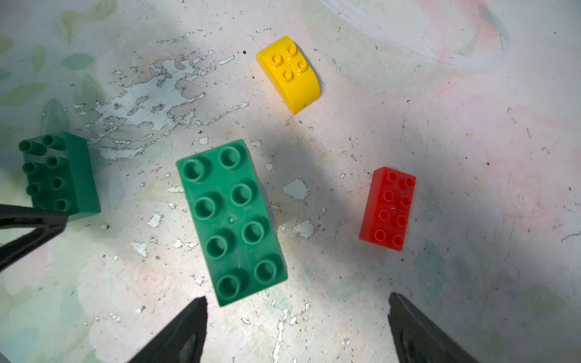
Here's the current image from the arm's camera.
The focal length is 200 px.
Along the camera's viewing axis, the raised green brick at (232, 220) is 9.0 centimeters out.
Comparing the spot at (505, 173) and the loose red brick at (388, 208), the more distant object is the spot at (505, 173).
The distance from the camera to the spot at (218, 184) is 9.0 centimeters.
The camera sees the spot at (505, 282) at a depth of 20.0 centimeters.
